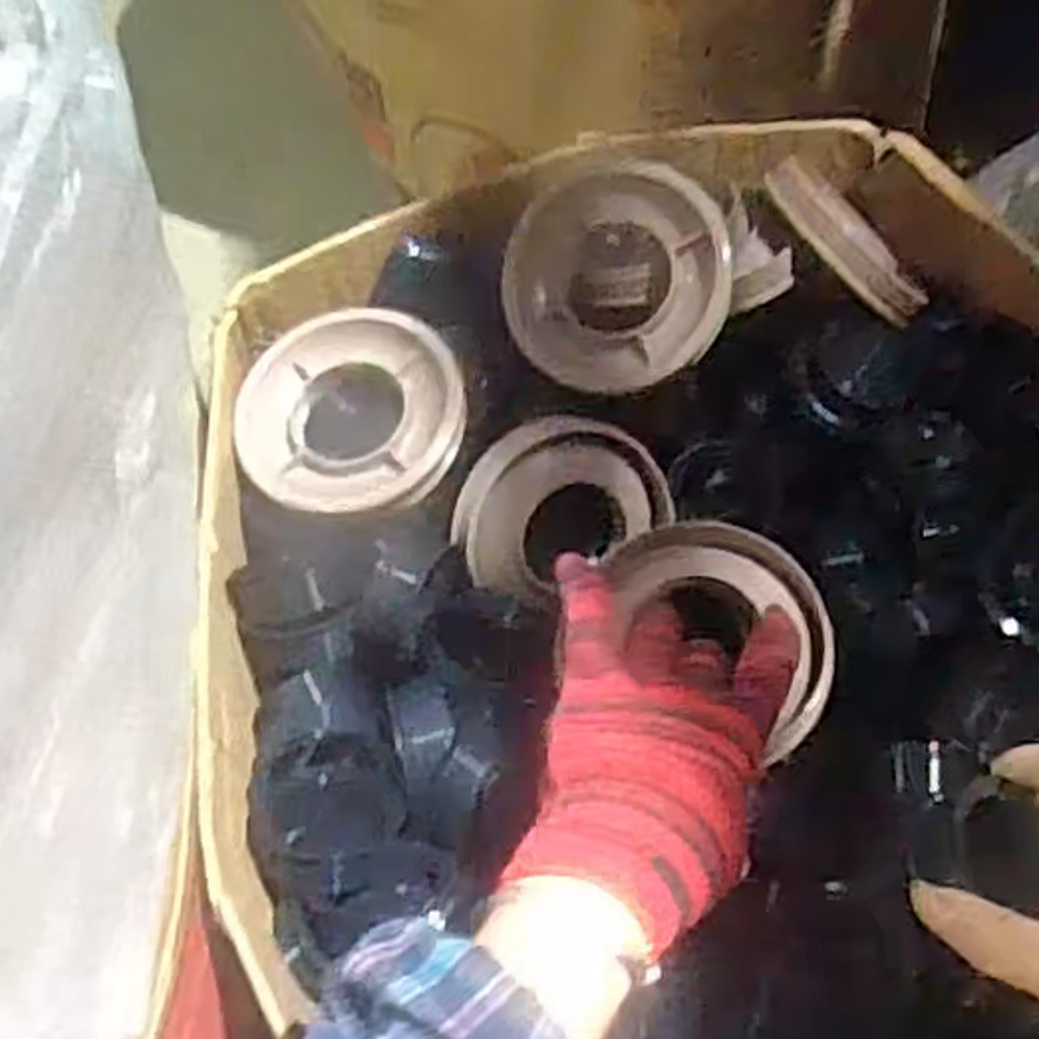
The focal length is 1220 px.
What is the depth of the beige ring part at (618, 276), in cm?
66.1
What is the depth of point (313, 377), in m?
0.658
